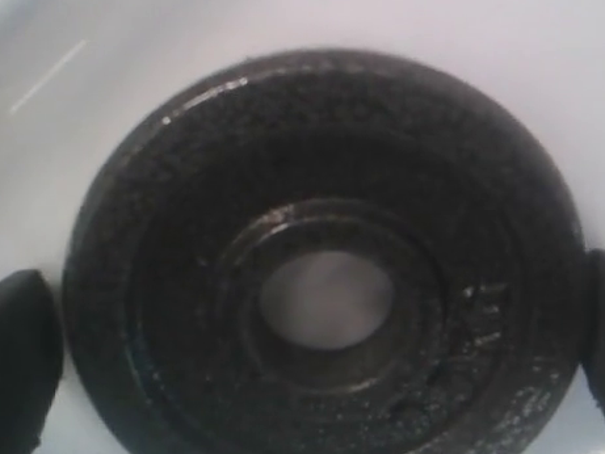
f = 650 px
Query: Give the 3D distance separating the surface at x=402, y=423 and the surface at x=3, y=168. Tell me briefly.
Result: Best guess: 8.3 cm.
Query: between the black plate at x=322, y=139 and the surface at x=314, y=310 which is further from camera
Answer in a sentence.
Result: The surface at x=314, y=310 is deeper.
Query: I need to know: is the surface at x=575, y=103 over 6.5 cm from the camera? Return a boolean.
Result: true
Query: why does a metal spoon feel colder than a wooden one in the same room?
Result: Metal conducts heat away from your hand faster than wood does.
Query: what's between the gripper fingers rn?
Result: black disc with a center hole, looks like a weight plate
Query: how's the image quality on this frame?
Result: soft and grainy, a bit blurry
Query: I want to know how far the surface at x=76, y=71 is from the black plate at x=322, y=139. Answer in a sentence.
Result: It comes to 4.4 cm.
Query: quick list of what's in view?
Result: black round weight plate, two dark gripper fingers, whitish surface
